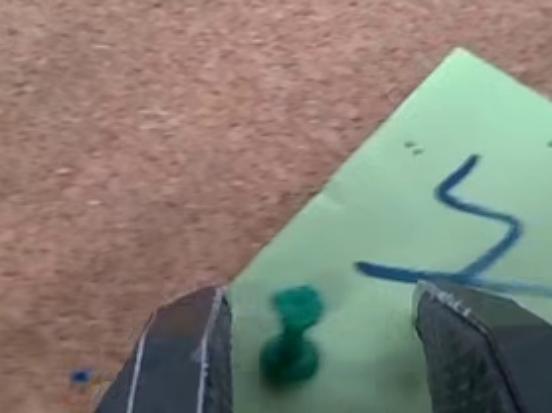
- sensor-to-spot at (224, 188) distance: 0.124 m.
- pixel of the green pushpin: (293, 338)
- depth of the spot at (173, 332): 0.083 m.
